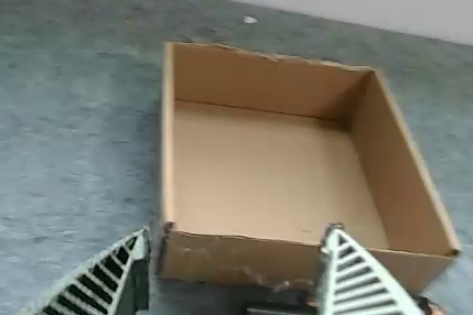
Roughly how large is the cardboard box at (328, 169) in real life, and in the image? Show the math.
Physical span ≈ 15.2 cm
Endpoints: (163, 161), (428, 174)
Span in pixels = √((428 - 163)² + (174 - 161)²) = 265 px
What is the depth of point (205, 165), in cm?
33.0
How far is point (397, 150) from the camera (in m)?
0.311
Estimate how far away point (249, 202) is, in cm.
31.6
